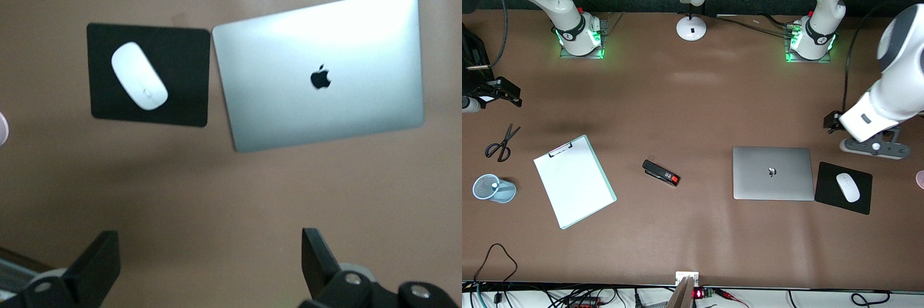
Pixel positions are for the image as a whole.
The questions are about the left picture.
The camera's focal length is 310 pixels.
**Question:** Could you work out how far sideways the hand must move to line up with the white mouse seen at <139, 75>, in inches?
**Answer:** Left: 5.4 in.

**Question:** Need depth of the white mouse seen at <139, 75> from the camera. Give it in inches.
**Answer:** 19.5 in.

